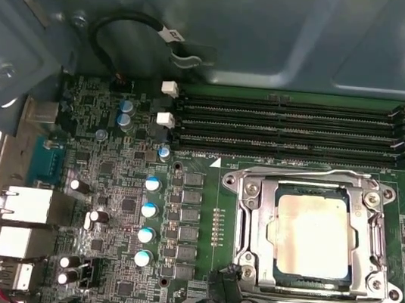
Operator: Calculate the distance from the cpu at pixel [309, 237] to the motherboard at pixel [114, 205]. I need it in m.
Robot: That's roughly 0.113 m.
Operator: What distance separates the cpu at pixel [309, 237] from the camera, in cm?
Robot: It's 16.5 cm away.
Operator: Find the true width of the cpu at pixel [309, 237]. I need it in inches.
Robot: Approximately 1.8 in.
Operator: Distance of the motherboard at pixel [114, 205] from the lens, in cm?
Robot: I'd say 17.8 cm.
